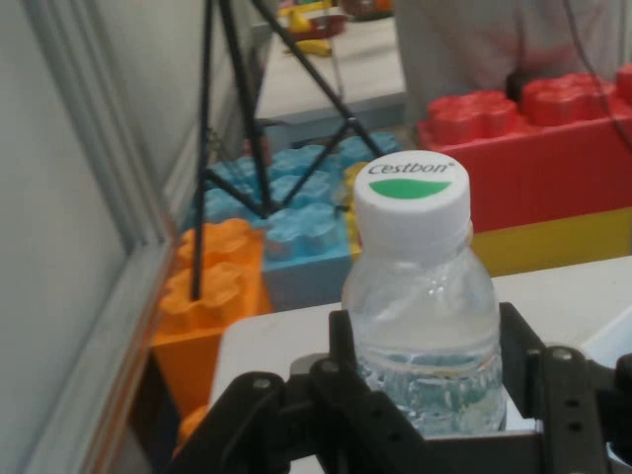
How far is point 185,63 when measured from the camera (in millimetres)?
1574

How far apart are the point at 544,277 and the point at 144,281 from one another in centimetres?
54.7

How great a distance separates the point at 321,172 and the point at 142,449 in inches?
22.49

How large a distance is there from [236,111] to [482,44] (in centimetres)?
101.8

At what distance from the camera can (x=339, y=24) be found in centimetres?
198.0

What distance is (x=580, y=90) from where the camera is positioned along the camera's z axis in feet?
2.841

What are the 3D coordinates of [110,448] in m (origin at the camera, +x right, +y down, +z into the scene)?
(-0.226, 0.232, 0.655)

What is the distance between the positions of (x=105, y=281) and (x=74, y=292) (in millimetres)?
94

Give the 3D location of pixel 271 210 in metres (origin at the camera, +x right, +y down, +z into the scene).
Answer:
(-0.081, -0.043, 1.022)

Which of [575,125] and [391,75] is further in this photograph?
[391,75]

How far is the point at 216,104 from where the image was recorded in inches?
62.23

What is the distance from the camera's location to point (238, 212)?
1.068 m

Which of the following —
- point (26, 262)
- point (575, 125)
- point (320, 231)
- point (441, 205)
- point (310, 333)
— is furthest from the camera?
point (320, 231)

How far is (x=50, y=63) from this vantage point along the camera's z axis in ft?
2.708

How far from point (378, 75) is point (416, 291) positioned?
1.363 m

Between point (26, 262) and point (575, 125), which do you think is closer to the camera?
point (26, 262)

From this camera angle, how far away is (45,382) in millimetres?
685

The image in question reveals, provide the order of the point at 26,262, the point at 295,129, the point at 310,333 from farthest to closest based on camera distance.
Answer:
the point at 295,129
the point at 26,262
the point at 310,333

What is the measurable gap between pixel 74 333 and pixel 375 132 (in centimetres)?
73.7

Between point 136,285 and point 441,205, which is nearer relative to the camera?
point 441,205

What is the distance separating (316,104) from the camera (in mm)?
1343

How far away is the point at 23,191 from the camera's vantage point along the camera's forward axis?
2.338 ft

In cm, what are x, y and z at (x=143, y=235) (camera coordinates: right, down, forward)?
(-28.5, -0.1, 97.7)
